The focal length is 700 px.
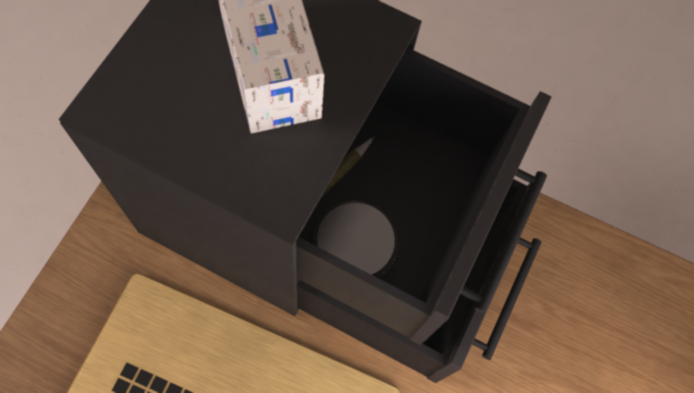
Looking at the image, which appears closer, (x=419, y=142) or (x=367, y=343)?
(x=419, y=142)

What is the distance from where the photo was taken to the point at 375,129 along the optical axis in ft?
2.534

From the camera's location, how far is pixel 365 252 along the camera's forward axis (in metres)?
0.685

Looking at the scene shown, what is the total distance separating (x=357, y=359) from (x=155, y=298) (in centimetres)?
25.4

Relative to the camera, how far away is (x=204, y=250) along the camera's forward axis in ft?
2.529

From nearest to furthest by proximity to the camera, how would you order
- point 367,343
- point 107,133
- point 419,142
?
1. point 107,133
2. point 419,142
3. point 367,343

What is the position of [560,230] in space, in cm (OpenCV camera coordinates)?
(28.0, 4.5, 91.4)

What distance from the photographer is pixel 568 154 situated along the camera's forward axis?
199.9 cm

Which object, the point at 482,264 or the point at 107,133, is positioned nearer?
the point at 107,133

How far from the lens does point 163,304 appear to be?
83.6 centimetres

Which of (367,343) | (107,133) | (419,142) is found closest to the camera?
(107,133)

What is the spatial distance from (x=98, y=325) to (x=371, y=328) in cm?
33.7

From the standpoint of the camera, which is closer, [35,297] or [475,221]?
[475,221]

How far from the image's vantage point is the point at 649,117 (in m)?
2.059

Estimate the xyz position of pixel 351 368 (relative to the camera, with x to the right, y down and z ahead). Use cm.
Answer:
(0.5, 20.4, 82.3)

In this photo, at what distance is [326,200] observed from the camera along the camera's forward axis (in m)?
0.739

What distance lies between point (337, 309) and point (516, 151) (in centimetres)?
26.0

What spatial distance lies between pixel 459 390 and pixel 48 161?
1.456 m

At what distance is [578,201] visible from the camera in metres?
1.949

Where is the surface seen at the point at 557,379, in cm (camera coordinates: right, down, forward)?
(25.6, 22.2, 84.6)

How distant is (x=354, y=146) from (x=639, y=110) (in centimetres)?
157.2

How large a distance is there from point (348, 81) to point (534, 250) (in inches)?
13.14

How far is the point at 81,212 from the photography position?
88.2 centimetres
